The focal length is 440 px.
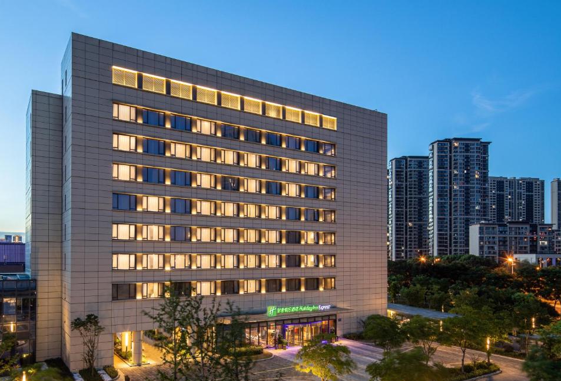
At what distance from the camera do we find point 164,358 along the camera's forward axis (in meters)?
25.2

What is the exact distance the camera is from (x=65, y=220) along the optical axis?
52281 millimetres

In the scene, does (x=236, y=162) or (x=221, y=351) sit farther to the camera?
(x=236, y=162)

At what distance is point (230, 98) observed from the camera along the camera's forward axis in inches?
2373

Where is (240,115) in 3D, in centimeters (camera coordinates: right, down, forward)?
(-545, -1014, 6055)

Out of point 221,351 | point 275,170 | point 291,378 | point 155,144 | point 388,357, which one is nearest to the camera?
point 221,351

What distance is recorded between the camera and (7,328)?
49219 millimetres

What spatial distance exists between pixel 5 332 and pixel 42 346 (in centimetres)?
447

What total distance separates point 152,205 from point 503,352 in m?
48.1

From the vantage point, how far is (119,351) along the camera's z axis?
54.9 meters

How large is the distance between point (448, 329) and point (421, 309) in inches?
1187

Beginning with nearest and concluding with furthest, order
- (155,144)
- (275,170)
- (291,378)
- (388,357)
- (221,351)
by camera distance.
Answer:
(221,351)
(388,357)
(291,378)
(155,144)
(275,170)

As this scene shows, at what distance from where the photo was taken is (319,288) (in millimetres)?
66510

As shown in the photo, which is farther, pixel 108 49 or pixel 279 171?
pixel 279 171

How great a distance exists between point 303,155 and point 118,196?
2731cm

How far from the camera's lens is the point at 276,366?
164ft

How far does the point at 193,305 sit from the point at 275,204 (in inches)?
1505

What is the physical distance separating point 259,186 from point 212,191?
741 centimetres

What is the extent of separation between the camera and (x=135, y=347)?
49.9 metres

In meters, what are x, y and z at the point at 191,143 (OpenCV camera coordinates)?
(-11.28, -5.90, 55.97)

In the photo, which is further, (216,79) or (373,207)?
(373,207)

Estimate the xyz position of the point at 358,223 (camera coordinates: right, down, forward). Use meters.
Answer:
(12.56, 5.24, 71.34)

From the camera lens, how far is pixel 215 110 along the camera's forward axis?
2299 inches
